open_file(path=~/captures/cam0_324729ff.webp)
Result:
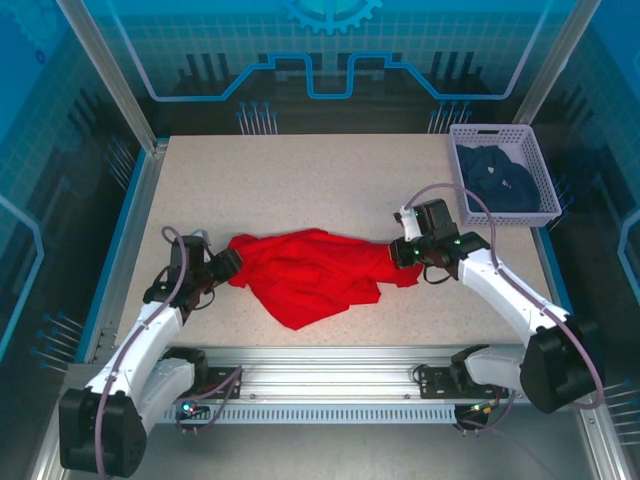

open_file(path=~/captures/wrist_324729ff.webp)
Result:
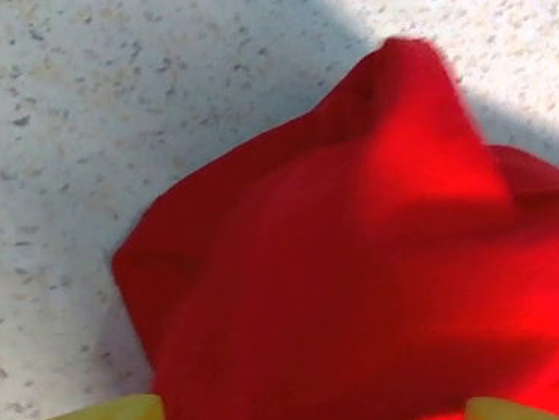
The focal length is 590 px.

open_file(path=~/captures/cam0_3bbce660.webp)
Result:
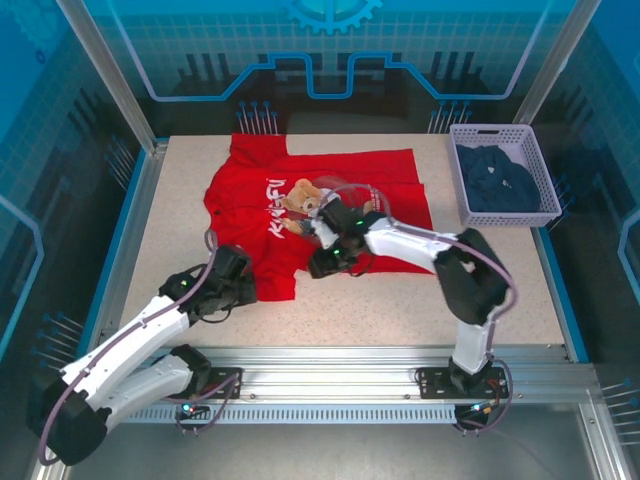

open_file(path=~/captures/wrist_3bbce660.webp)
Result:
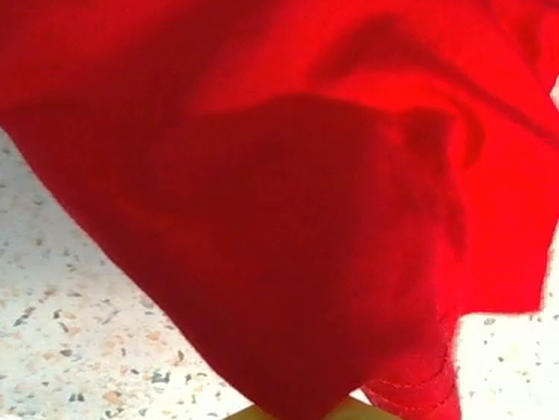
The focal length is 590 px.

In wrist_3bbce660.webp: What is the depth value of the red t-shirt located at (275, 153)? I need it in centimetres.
17.0 cm
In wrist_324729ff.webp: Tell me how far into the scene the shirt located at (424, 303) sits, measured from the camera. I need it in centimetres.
11.2 cm
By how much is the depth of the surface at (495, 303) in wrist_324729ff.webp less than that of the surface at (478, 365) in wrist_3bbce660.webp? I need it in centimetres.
8.4 cm
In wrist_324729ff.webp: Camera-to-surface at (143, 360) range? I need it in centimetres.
16.8 cm
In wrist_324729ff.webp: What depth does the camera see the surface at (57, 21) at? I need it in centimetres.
17.2 cm
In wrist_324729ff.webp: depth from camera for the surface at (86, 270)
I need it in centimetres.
16.5 cm
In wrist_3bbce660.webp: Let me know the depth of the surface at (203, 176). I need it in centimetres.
16.7 cm
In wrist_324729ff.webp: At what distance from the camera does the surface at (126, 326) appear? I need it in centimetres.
16.8 cm
